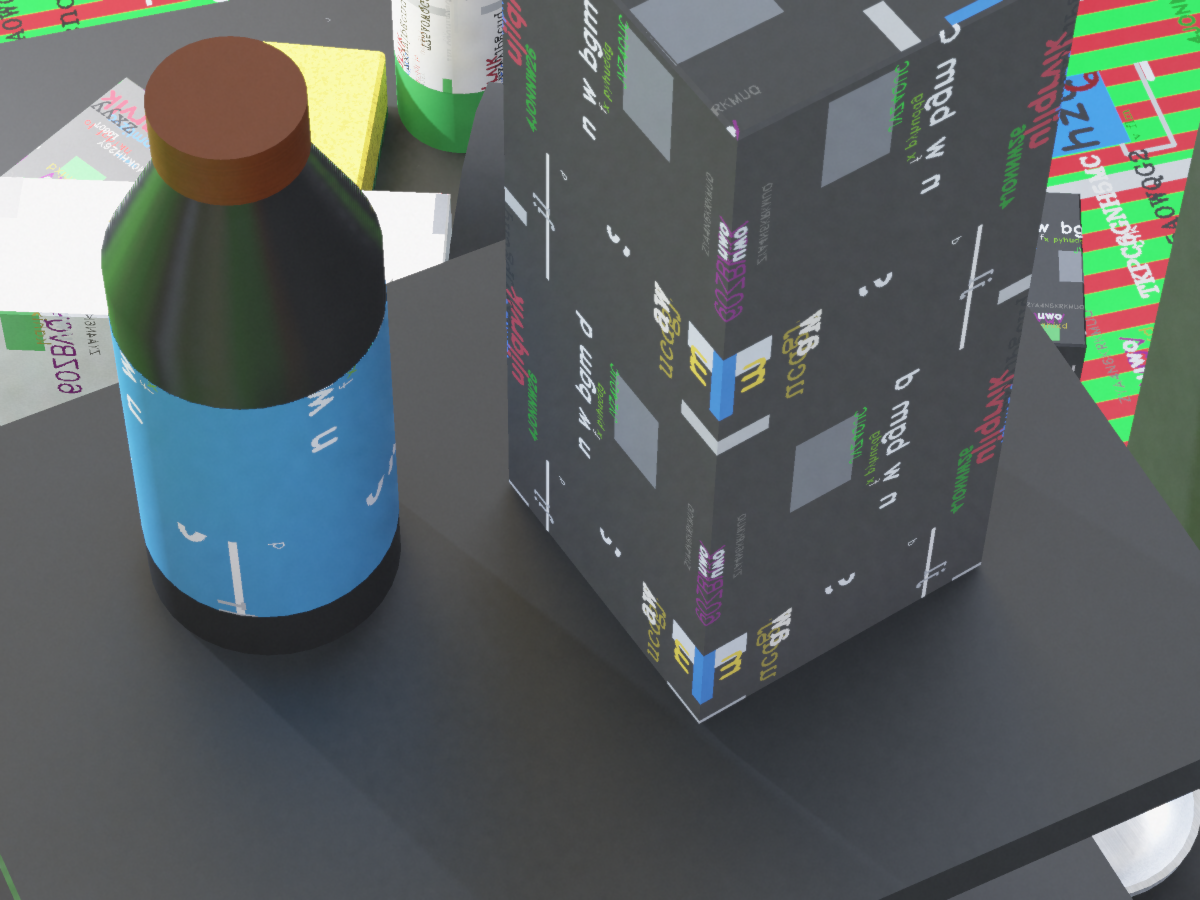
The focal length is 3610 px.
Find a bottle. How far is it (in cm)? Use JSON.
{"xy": [253, 359], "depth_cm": 68.2}
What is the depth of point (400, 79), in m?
1.599
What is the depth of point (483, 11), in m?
1.541
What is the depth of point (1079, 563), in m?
0.782
